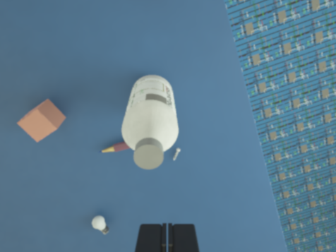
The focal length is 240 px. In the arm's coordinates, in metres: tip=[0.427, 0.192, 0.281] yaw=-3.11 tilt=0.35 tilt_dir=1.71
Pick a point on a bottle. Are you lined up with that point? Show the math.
Bottle: at (150, 121)
Spot straight below the gripper: (160, 64)
Offset right in the picture ≈ -0.013 m
Offset up in the picture ≈ -0.029 m
Picture right, in the arm's axes = (cos(yaw), sin(yaw)) = (cos(-3.11), sin(-3.11)) = (-1.000, -0.032)
Picture up, in the arm's axes = (-sin(yaw), cos(yaw)) = (0.032, -1.000)
Move = offset right * picture right + offset up * picture up = -0.013 * (-1.000, -0.032) + (-0.029) * (0.032, -1.000) = (0.012, 0.029) m
Goal = tip + move = (0.427, 0.192) + (0.012, 0.029) = (0.439, 0.221) m
Length of the move = sqrt(0.012^2 + 0.029^2) = 0.031 m
Lined up (within 0.02 m)? 0.031 >= 0.02, so no
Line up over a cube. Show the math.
Cube: at (41, 120)
Spot straight below the gripper: (160, 64)
Offset right in the picture ≈ -0.177 m
Offset up in the picture ≈ -0.074 m
Picture right, in the arm's axes = (cos(yaw), sin(yaw)) = (cos(-3.11), sin(-3.11)) = (-1.000, -0.032)
Picture up, in the arm's axes = (-sin(yaw), cos(yaw)) = (0.032, -1.000)
Move = offset right * picture right + offset up * picture up = -0.177 * (-1.000, -0.032) + (-0.074) * (0.032, -1.000) = (0.175, 0.080) m
Goal = tip + move = (0.427, 0.192) + (0.175, 0.080) = (0.602, 0.272) m
Length of the move = sqrt(0.175^2 + 0.080^2) = 0.192 m
Lined up before moving (within 0.02 m)? 0.192 >= 0.02, so no
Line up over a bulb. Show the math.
Bulb: at (100, 224)
Spot straight below the gripper: (160, 64)
Offset right in the picture ≈ -0.121 m
Offset up in the picture ≈ -0.317 m
Picture right, in the arm's axes = (cos(yaw), sin(yaw)) = (cos(-3.11), sin(-3.11)) = (-1.000, -0.032)
Picture up, in the arm's axes = (-sin(yaw), cos(yaw)) = (0.032, -1.000)
Move = offset right * picture right + offset up * picture up = -0.121 * (-1.000, -0.032) + (-0.317) * (0.032, -1.000) = (0.111, 0.321) m
Goal = tip + move = (0.427, 0.192) + (0.111, 0.321) = (0.538, 0.513) m
Length of the move = sqrt(0.111^2 + 0.321^2) = 0.340 m
Lined up before moving (within 0.02 m)? 0.340 >= 0.02, so no
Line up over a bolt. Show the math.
Bolt: at (176, 153)
Spot straight below the gripper: (160, 64)
Offset right in the picture ≈ 0.027 m
Offset up in the picture ≈ -0.165 m
Picture right, in the arm's axes = (cos(yaw), sin(yaw)) = (cos(-3.11), sin(-3.11)) = (-1.000, -0.032)
Picture up, in the arm's axes = (-sin(yaw), cos(yaw)) = (0.032, -1.000)
Move = offset right * picture right + offset up * picture up = 0.027 * (-1.000, -0.032) + (-0.165) * (0.032, -1.000) = (-0.032, 0.164) m
Goal = tip + move = (0.427, 0.192) + (-0.032, 0.164) = (0.395, 0.356) m
Length of the move = sqrt((-0.032)^2 + 0.164^2) = 0.167 m
Lined up before moving (within 0.02 m)? 0.167 >= 0.02, so no
